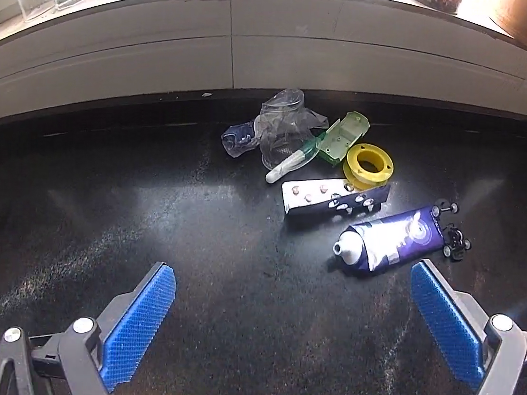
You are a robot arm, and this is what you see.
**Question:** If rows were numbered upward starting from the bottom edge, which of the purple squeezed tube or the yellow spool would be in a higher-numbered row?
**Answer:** the yellow spool

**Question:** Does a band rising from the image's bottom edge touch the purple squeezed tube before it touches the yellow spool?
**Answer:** yes

